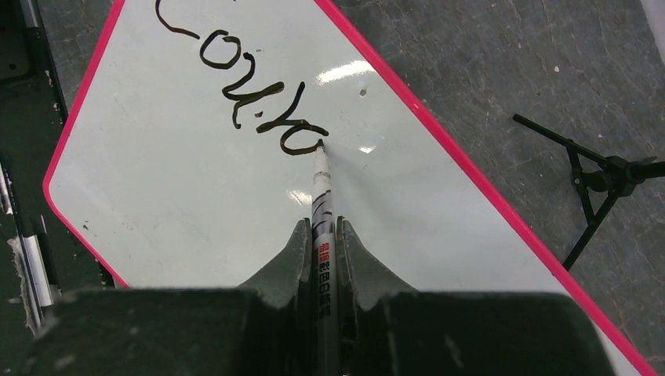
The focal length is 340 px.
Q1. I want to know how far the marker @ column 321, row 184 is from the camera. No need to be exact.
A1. 16 cm

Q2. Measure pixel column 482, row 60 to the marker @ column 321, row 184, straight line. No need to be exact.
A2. 34 cm

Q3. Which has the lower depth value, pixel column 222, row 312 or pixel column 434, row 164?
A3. Pixel column 222, row 312

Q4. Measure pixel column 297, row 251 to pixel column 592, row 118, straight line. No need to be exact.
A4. 47 cm

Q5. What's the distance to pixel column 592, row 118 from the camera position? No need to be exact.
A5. 42 cm

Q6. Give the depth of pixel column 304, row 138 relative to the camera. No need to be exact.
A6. 19 cm

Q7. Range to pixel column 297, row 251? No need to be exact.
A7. 10 cm

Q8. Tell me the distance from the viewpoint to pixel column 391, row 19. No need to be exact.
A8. 40 cm

